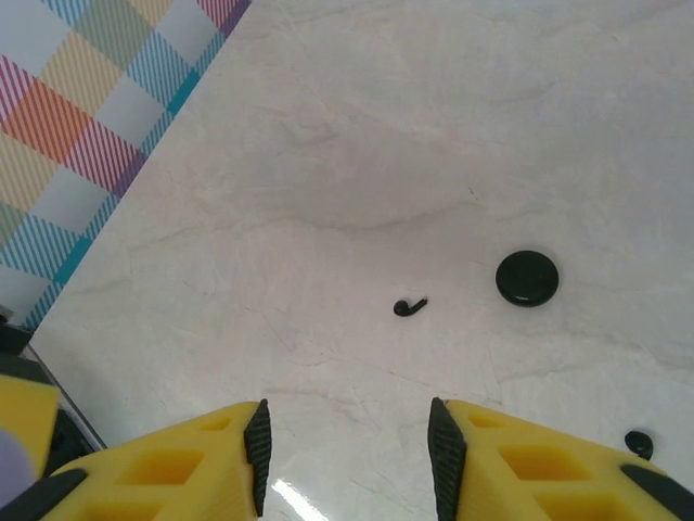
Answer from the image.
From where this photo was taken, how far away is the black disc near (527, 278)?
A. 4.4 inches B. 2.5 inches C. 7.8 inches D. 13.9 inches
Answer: D
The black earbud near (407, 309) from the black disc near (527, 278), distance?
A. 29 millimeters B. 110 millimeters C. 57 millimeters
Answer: B
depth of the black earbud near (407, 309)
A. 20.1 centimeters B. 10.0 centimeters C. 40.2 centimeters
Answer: C
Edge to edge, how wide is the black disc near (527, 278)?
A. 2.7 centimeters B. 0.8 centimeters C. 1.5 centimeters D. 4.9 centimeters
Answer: D
